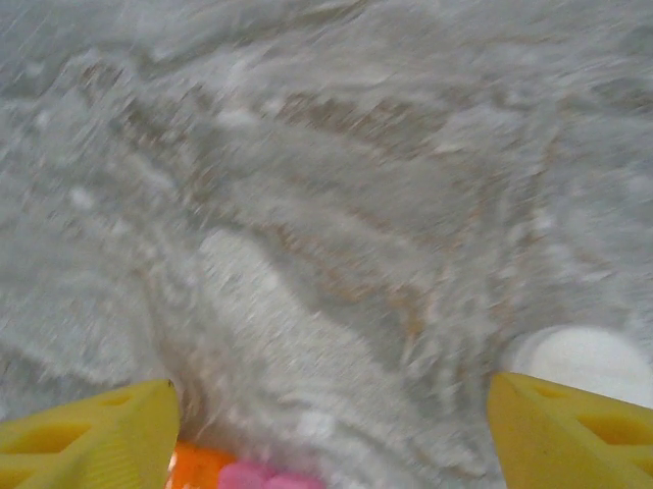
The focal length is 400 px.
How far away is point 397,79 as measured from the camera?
0.276 metres

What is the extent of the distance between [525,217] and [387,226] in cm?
8.1

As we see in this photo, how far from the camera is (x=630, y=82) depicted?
0.753 ft

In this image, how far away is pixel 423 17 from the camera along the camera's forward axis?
28.2cm

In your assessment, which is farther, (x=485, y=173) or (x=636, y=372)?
(x=485, y=173)

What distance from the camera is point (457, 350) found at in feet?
0.731

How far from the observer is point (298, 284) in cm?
26.2

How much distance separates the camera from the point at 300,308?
25.8 cm

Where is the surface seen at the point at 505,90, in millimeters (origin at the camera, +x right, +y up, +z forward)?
(113, 99, 251)

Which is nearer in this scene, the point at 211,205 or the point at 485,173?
the point at 485,173

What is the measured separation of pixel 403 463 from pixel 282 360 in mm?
92

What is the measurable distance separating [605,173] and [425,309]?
126 mm

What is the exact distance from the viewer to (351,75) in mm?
288

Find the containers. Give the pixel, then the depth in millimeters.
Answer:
[240,474], 222 millimeters

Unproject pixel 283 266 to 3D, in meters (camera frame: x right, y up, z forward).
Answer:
(-0.030, -0.014, 0.268)

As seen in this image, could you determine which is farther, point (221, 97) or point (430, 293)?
point (221, 97)

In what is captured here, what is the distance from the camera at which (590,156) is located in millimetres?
226
